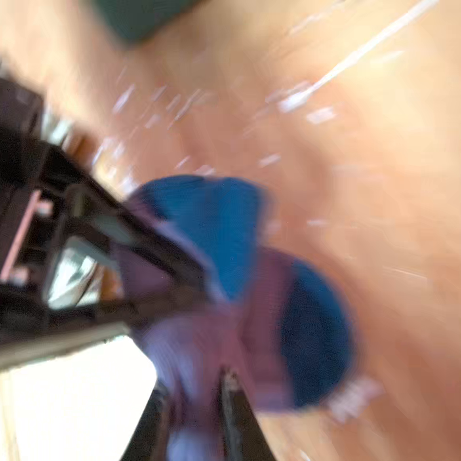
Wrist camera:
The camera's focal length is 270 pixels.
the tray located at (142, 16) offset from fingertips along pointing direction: 0.20 metres.
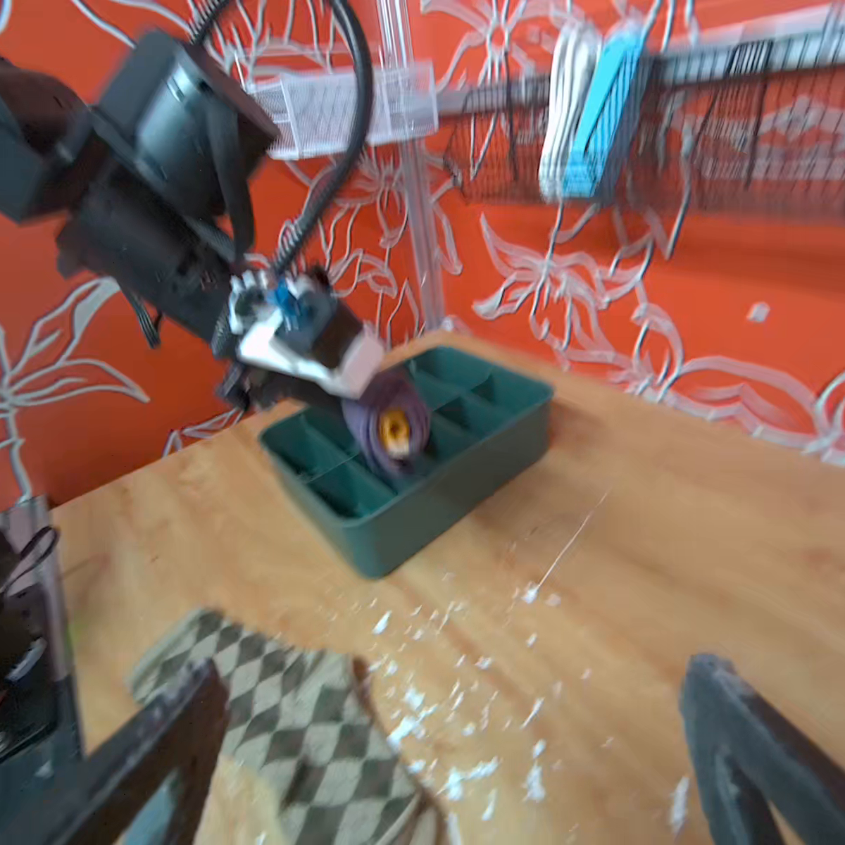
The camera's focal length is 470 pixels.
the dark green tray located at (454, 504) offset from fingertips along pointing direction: 0.35 metres.
